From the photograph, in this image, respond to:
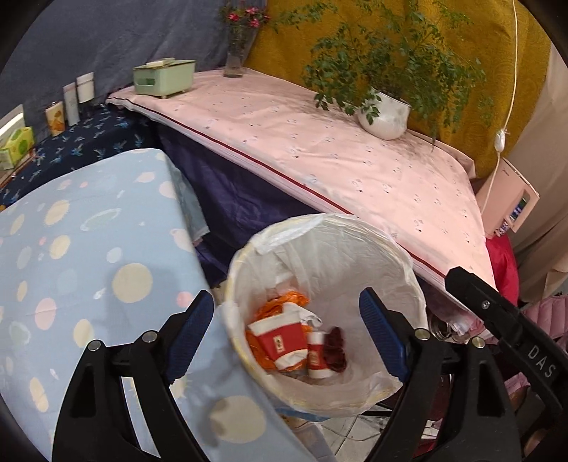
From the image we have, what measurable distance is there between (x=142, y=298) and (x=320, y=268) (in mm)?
279

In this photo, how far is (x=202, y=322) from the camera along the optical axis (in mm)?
96

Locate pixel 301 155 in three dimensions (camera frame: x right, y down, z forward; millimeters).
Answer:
(31, -135, 377)

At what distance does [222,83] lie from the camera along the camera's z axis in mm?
707

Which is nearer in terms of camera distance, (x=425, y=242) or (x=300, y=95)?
(x=425, y=242)

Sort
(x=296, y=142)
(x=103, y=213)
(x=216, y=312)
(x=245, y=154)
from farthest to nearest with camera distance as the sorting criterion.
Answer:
(x=296, y=142) > (x=245, y=154) > (x=103, y=213) > (x=216, y=312)

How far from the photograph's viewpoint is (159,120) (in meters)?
0.439

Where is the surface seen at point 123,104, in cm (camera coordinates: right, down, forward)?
(-54.3, -42.4, 49.0)

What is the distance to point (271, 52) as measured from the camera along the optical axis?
0.816 m

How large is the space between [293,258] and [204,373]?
0.669ft

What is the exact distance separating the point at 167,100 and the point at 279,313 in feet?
1.971

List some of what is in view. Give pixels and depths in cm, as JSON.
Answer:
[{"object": "crushed red-and-white cup", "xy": [279, 341], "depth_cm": 30.2}, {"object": "bin", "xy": [408, 263], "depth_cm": 26.9}, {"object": "green box", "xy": [163, 78], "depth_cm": 44.5}, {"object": "smaller red-and-white tube", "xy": [317, 355], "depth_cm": 30.7}, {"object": "potted plant", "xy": [383, 113], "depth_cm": 50.2}, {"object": "white bag", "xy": [320, 241], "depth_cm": 32.4}]

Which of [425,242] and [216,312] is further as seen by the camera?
[425,242]

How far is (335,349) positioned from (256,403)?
204mm

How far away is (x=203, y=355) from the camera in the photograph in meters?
0.170

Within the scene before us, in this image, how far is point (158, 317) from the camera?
18.2 cm

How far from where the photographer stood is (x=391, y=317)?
8.1 centimetres

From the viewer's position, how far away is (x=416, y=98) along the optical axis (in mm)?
367
